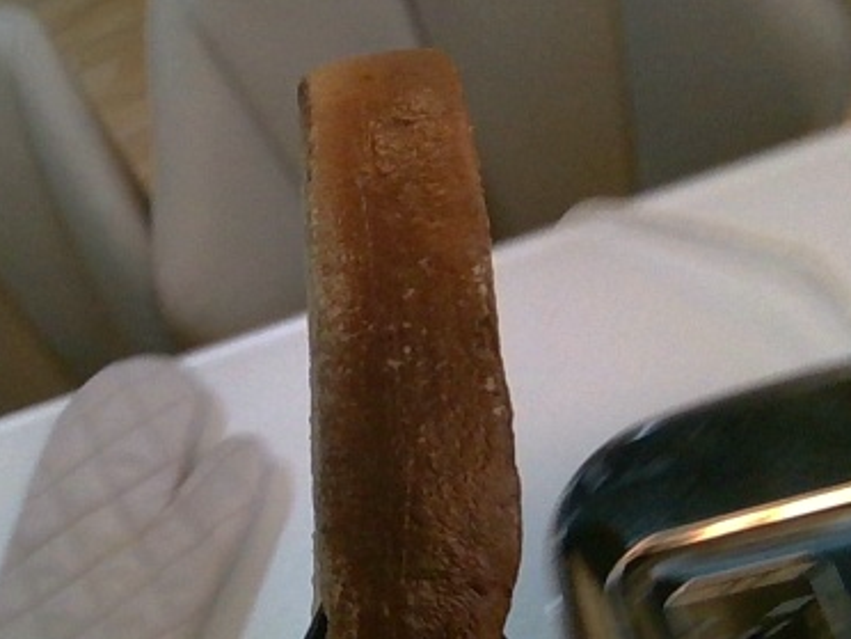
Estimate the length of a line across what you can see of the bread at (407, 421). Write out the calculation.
True span ≈ 1.9 cm
Edges: (311, 425), (510, 418)
Span in pixels = √((510 - 311)² + (425 - 418)²) = 199 px
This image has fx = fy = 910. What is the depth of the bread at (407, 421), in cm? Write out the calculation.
Distance = focal length × true span / span in pixels = 910 × 1.9 / 199 = 8.7 cm
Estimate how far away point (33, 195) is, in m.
0.754
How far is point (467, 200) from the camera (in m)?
0.095
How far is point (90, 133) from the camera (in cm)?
69.0
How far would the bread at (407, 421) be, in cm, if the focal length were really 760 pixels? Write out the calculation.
Distance = focal length × true span / span in pixels = 760 × 1.9 / 199 = 7.3 cm
